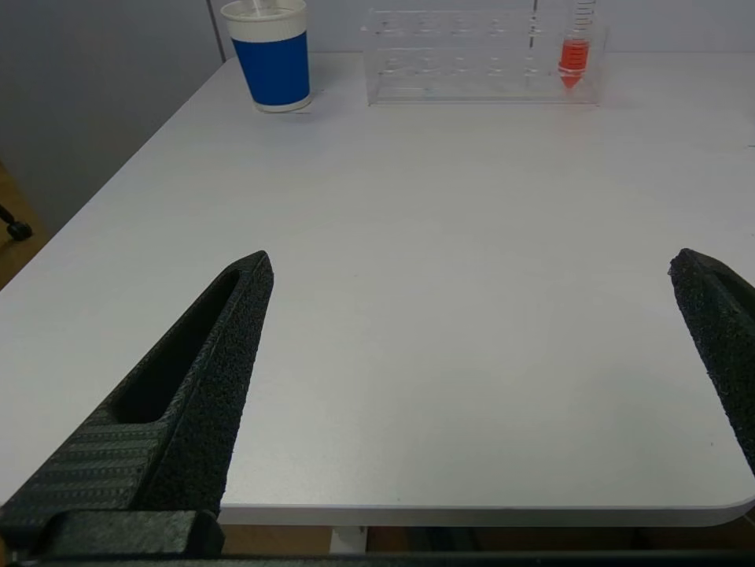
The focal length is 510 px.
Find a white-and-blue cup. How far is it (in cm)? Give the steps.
Location: (274, 32)
Edge pixels: (238, 57), (306, 54)
Apparent size = sqrt((306 - 238)^2 + (57 - 54)^2) = 68 px
Real size: about 6.4 cm
Depth = focal length * real size / apparent size = 510 * 6.4 / 68 = 48.0 cm
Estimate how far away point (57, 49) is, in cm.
69.9
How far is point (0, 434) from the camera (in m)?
0.23
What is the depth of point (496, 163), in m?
0.43
